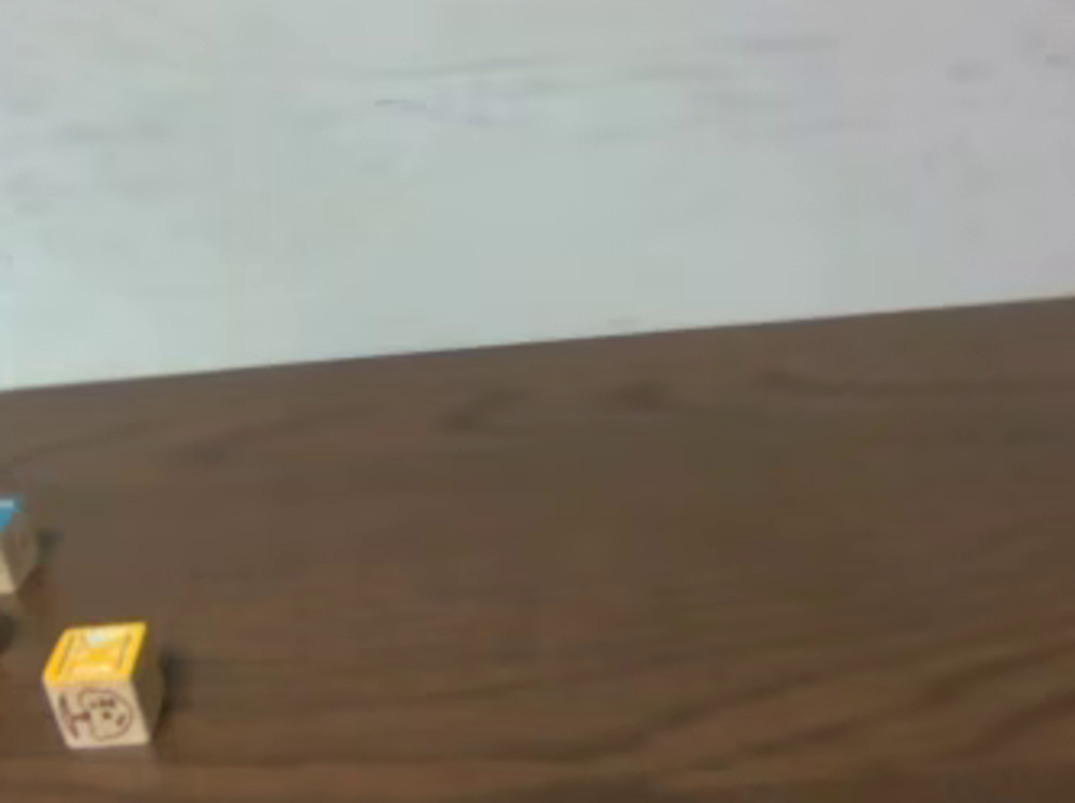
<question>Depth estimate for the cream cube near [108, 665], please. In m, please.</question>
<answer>Around 0.348 m.</answer>
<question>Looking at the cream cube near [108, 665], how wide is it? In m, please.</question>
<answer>Around 0.037 m.</answer>
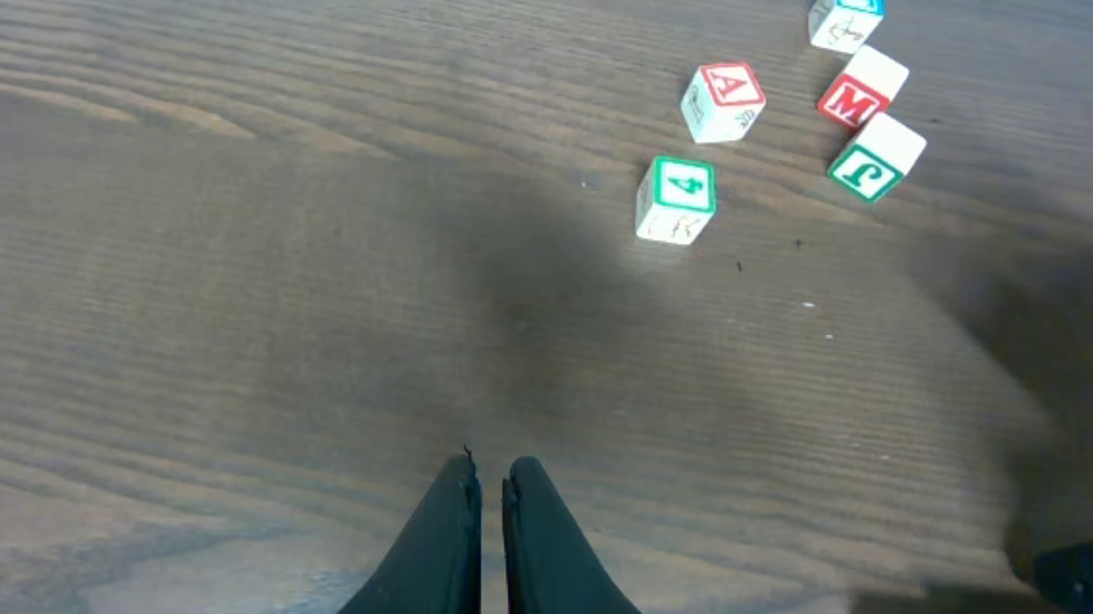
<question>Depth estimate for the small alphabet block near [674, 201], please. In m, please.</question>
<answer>Around 0.295 m.</answer>
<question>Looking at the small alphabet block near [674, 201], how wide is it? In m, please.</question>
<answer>Around 0.038 m.</answer>
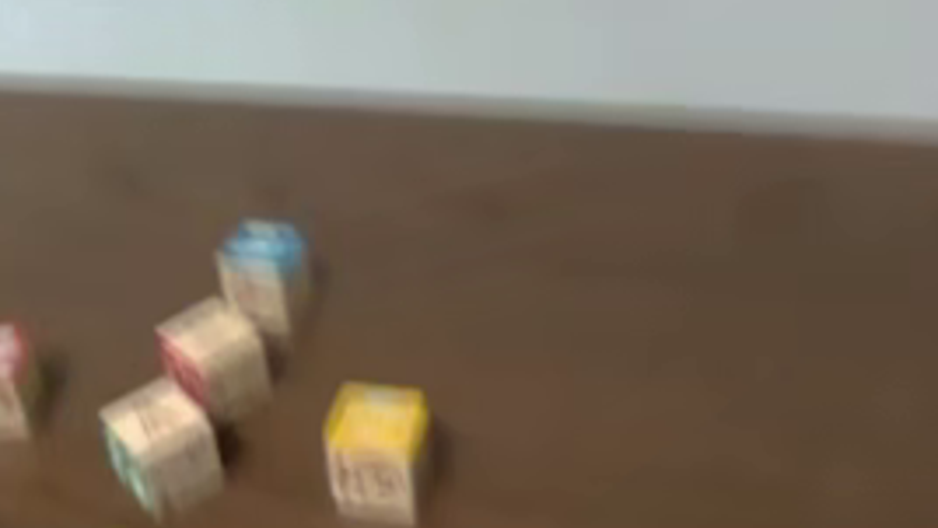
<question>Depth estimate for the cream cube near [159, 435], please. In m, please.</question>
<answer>Around 0.395 m.</answer>
